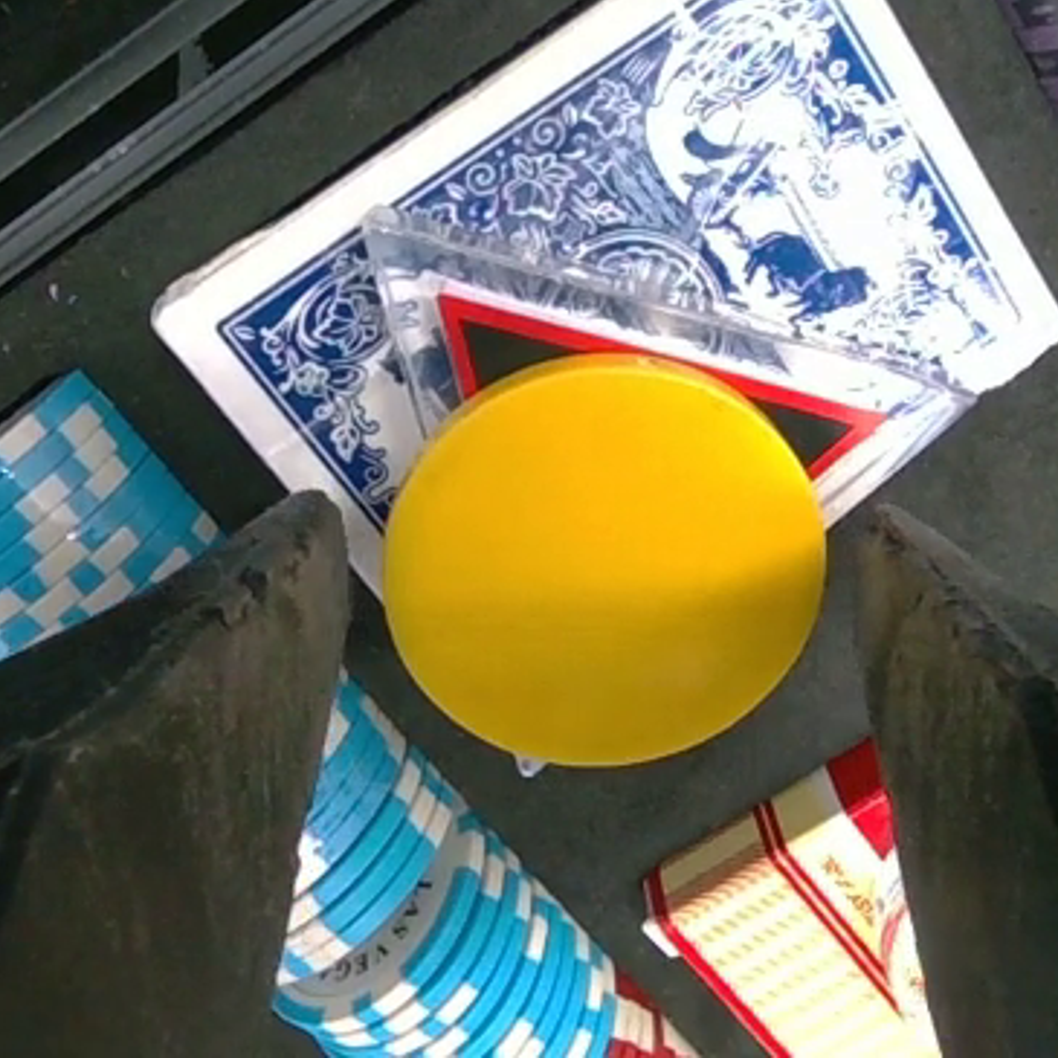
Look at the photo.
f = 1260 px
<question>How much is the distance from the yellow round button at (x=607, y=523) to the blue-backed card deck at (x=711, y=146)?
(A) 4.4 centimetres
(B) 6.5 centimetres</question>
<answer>A</answer>
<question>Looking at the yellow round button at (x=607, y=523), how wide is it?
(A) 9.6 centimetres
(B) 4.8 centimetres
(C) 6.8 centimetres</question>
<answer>B</answer>
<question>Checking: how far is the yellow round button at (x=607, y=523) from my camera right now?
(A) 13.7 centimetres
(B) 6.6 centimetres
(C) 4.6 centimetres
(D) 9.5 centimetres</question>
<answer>A</answer>
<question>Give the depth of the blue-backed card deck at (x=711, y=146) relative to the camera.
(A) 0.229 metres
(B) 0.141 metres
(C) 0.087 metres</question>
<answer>B</answer>
